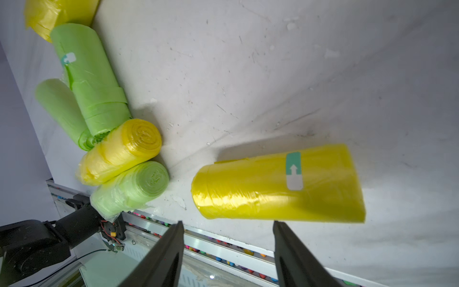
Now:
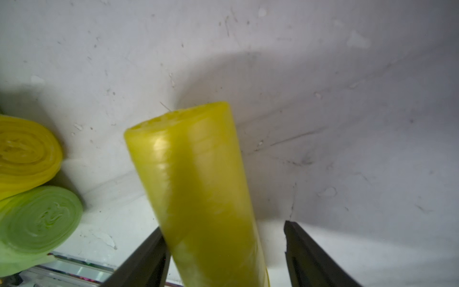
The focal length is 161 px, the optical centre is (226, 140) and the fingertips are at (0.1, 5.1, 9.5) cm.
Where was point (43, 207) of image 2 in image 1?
[152, 171]
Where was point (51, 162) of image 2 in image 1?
[158, 144]
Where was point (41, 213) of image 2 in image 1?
[151, 174]
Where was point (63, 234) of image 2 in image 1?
[161, 189]
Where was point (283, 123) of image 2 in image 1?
[291, 109]
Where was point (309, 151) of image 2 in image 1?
[311, 126]
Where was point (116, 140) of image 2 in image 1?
[191, 131]
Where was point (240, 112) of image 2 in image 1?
[264, 105]
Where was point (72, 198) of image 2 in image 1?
[164, 170]
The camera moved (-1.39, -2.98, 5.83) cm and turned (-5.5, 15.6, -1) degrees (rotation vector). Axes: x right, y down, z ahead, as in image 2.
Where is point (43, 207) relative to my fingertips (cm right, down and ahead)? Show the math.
Match in image 1: (152, 171)
Lens distortion: small
Without the rotation = (152, 171) rotated by (5.5, -15.6, 1) degrees = (91, 157)
Disparity in y = 157 - 207 = -50 px
Pixels from centre = 157 - 140 = 17 px
Depth = (focal length × move down - pixels from centre × move ahead) / disparity = (161 × (-2.98) - 17 × 5.83) / (-50) = (-479.78 - 99.11) / (-50) = -578.89 / (-50) = 11.6 cm
Right of the camera ≈ -13.2 cm
Down from the camera ≈ 4.5 cm
From the fingertips = (right, down, depth) - fingertips = (-13.2, 4.5, 11.6) - (0.1, 5.1, 9.5) = (-13.3, -0.6, 2.1) cm
Is that point where the fingertips would close? no
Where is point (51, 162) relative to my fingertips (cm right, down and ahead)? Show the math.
Match in image 1: (158, 144)
Lens distortion: small
Without the rotation = (158, 144) rotated by (5.5, -15.6, 1) degrees = (98, 126)
Disparity in x = 98 - 51 = 47 px
Pixels from centre = 98 - 226 = -128 px
Depth = (focal length × move right - pixels from centre × move ahead) / disparity = (161 × (-1.39) - (-128) × 5.83) / 47 = (-223.79 - (-746.24)) / 47 = 522.45 / 47 = 11.1 cm
Right of the camera = (x - centre x) × depth / focal length = (51 - 226) × 11.1 / 161 = -12.1 cm
Down from the camera = (y - centre y) × depth / focal length = (162 - 140) × 11.1 / 161 = 1.5 cm
From the fingertips = (right, down, depth) - fingertips = (-12.1, 1.5, 11.1) - (0.1, 5.1, 9.5) = (-12.2, -3.6, 1.6) cm
Is that point where the fingertips would close? no
